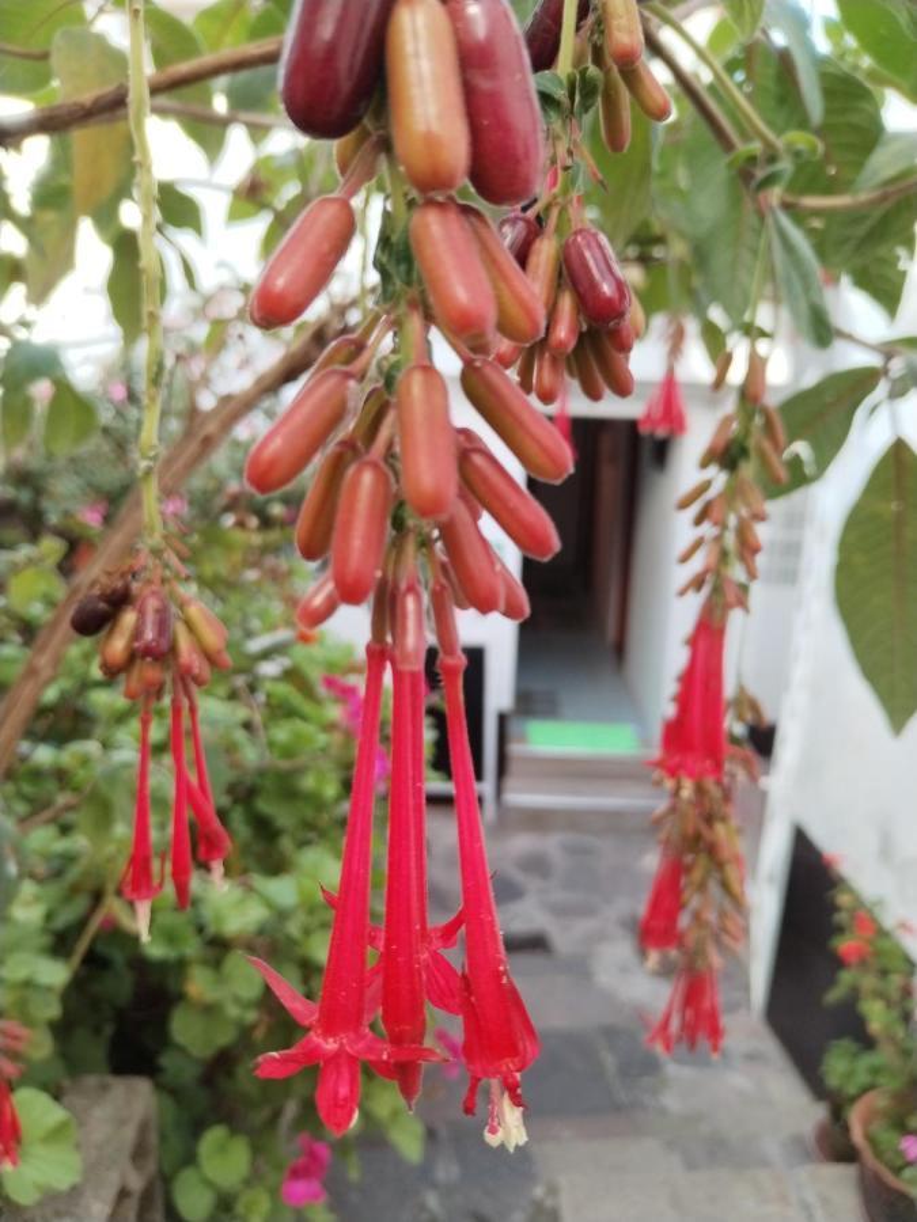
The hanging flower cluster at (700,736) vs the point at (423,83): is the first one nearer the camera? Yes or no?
no
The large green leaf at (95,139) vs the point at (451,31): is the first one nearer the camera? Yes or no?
no
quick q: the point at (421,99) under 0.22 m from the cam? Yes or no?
no
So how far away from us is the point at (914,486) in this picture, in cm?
61 cm
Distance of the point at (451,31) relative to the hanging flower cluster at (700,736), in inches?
14 in
